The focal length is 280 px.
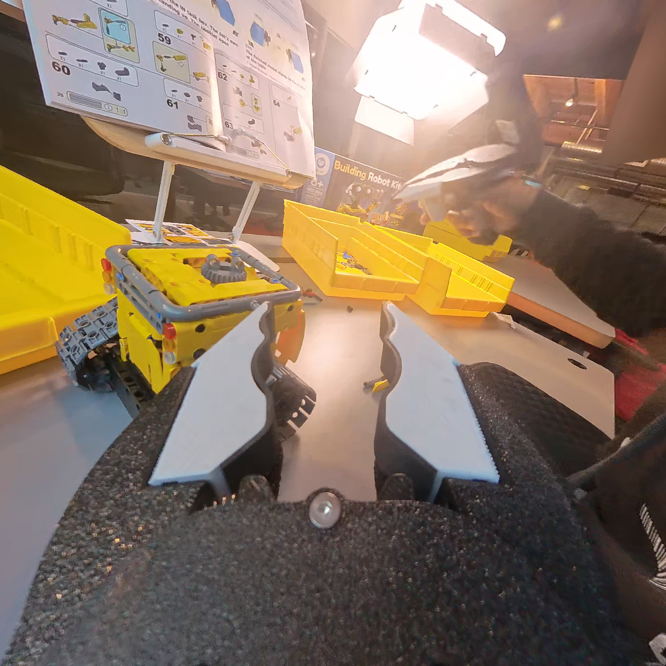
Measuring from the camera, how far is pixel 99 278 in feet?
0.841

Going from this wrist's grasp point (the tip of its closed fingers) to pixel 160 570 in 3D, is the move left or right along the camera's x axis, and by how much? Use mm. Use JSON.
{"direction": "left", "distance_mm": 27}

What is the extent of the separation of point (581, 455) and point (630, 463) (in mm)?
75

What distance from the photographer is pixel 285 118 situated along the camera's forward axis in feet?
1.531

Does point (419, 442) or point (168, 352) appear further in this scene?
point (168, 352)

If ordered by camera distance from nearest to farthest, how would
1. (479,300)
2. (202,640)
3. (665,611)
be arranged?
(202,640) → (665,611) → (479,300)

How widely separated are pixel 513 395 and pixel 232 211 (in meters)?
2.514

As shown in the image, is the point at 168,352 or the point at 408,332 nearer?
the point at 408,332

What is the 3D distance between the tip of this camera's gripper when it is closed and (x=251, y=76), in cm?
46.7

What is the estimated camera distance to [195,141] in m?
0.357

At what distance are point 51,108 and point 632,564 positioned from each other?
249.8cm

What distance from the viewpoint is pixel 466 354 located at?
459 millimetres

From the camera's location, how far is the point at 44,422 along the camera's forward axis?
184mm

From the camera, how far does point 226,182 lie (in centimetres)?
159.4

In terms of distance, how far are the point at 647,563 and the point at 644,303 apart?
0.305 metres

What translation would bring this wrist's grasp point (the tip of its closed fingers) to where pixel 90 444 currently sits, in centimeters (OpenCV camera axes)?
(-15.7, 8.7, 2.8)

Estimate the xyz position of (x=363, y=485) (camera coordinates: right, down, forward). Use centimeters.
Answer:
(2.3, 11.6, 21.2)

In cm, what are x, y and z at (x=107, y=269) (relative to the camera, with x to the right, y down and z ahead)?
(-13.7, -3.9, 17.0)

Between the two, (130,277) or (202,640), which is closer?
(202,640)

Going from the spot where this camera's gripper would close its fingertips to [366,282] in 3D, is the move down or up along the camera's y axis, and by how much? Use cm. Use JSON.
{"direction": "up", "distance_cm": 7.5}

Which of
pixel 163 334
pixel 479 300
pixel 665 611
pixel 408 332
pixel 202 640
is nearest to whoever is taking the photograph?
pixel 202 640

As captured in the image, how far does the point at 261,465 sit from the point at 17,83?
7.511 ft

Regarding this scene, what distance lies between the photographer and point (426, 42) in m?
0.472

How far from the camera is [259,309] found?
0.405 ft

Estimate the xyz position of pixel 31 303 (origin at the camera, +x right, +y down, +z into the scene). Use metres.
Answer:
(-0.291, -0.029, 0.269)

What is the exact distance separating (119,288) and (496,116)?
454mm

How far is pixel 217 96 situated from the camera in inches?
14.52
